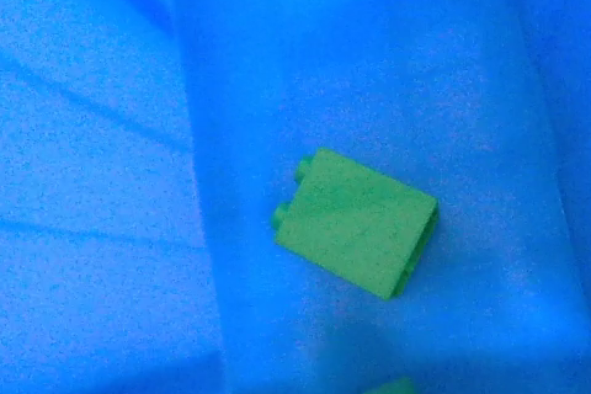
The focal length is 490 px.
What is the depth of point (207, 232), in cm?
17.9
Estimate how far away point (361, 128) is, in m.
0.172
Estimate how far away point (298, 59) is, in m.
0.179
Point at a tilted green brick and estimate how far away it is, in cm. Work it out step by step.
Pixel: (355, 223)
Opposite edges: (328, 270), (379, 172)
Size in the image = sqrt((379 - 328)^2 + (270 - 172)^2) = 110 px
Real size: about 3.1 cm
Distance = focal length * real size / size in the image = 490 * 3.1 / 110 = 13.8 cm
